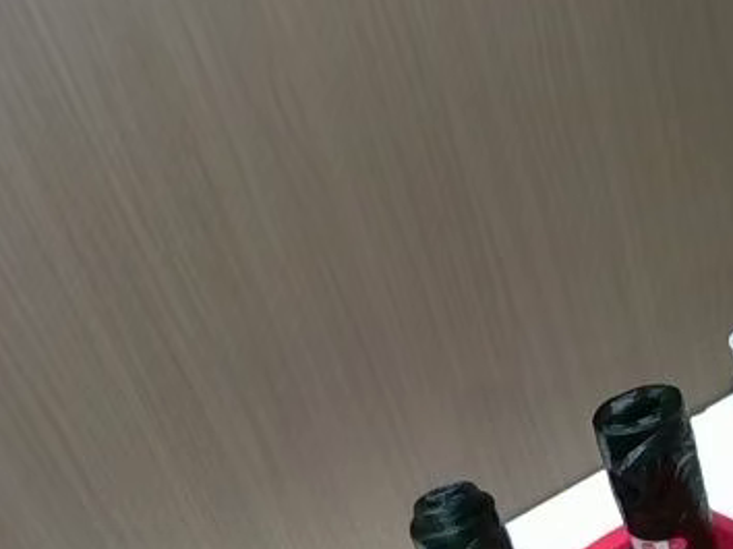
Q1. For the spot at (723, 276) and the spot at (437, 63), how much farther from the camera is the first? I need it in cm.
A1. about 10.3 cm

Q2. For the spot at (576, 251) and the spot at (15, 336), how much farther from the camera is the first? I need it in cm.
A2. about 11.7 cm

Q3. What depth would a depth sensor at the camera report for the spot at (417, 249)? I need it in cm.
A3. about 57.6 cm

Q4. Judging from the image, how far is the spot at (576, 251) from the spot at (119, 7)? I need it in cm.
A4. about 34.8 cm

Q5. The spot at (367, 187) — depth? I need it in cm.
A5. about 55.9 cm

